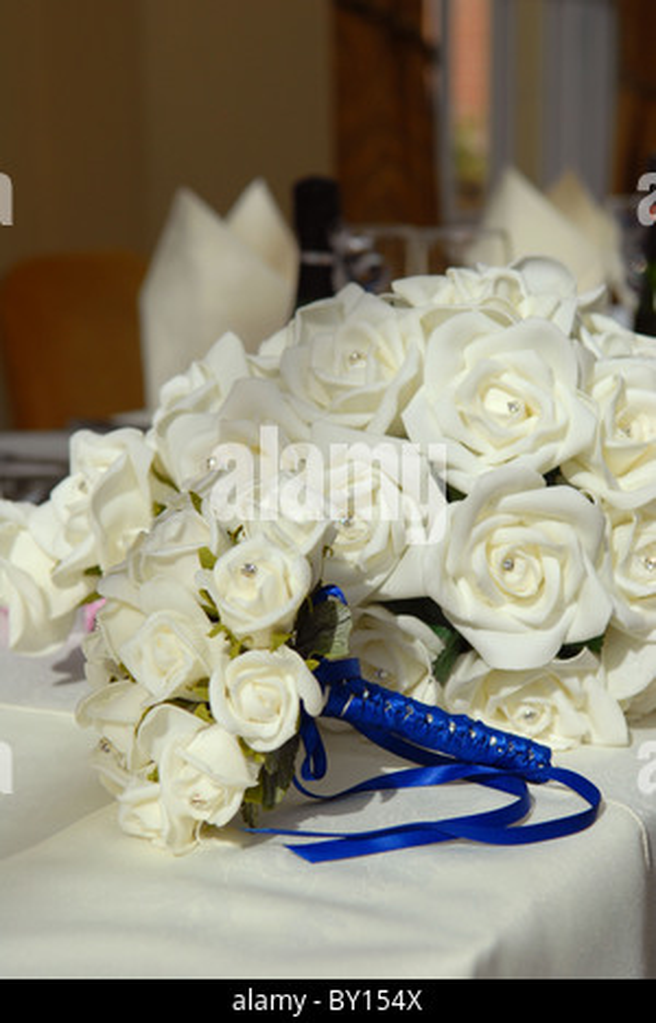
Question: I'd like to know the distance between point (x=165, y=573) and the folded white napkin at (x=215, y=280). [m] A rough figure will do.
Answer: 0.74

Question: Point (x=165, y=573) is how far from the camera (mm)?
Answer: 739

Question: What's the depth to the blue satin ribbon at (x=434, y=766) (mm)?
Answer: 788

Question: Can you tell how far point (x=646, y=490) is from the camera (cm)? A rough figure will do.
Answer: 80

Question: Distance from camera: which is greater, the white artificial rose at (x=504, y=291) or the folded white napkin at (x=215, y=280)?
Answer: folded white napkin

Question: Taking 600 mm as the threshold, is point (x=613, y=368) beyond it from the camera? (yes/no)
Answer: Yes

